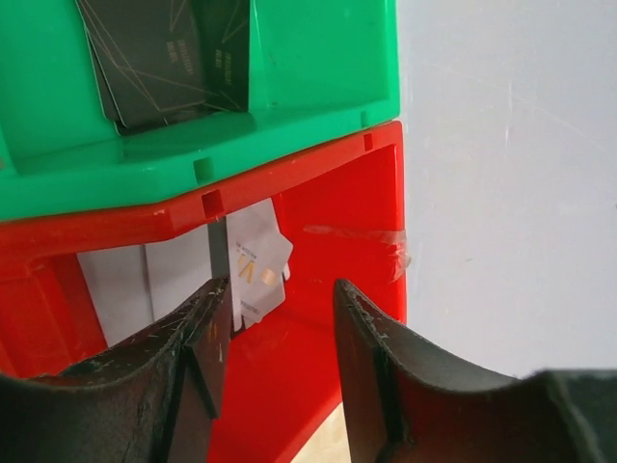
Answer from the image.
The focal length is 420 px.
[request] Determine whether the surface at (111, 246) or the surface at (268, 364) is closer to the camera.
[reply] surface at (111, 246)
[request] Does the gap between the lens and the white card at (256, 264) exceed 10 centimetres? Yes or no?
[reply] yes
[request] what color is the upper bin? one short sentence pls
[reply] The upper bin is green.
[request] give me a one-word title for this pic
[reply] Bins
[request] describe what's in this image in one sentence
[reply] A dark two-fingered gripper reaches toward a plastic bin holding white, flat items, with another bin above it holding dark card-like items, next to a pale surface.
